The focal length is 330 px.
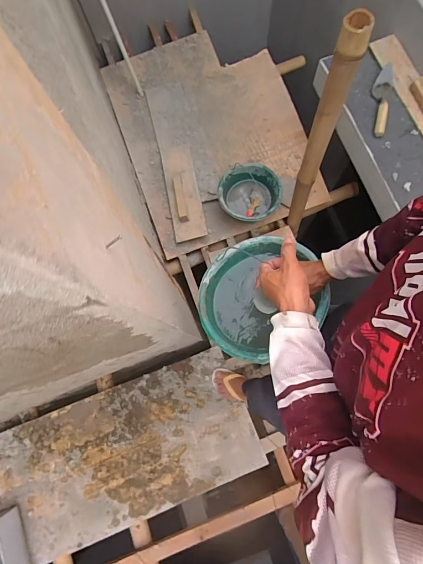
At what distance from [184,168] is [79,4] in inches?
35.40

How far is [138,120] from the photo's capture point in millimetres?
1702

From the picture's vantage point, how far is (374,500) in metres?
0.222

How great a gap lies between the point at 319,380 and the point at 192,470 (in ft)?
3.432

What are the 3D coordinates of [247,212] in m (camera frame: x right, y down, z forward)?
(0.160, -0.310, 1.487)

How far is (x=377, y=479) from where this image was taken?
0.241 metres

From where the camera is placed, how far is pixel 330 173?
204.0 cm

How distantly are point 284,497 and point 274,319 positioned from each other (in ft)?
3.500

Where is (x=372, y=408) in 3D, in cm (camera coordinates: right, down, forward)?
(12.8, 10.0, 26.4)

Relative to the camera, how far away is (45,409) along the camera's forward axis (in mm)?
1343

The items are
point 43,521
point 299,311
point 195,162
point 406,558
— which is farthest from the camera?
point 195,162

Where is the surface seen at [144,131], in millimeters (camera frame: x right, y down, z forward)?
(-338, -765, 1686)

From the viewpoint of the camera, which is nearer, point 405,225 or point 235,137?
point 405,225

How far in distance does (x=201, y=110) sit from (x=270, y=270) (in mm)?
1430

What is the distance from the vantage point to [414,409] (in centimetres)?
22.6

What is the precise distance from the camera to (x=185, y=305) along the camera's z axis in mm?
1369

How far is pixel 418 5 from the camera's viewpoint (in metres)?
1.172

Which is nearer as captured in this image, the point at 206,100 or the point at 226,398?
the point at 226,398

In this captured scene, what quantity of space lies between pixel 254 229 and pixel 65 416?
3.725 feet

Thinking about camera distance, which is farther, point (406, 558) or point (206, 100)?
point (206, 100)

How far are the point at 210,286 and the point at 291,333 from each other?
1.055ft

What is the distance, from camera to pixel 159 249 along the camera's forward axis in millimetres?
1493

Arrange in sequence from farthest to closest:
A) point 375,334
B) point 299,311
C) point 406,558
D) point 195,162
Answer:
point 195,162 > point 299,311 > point 375,334 > point 406,558
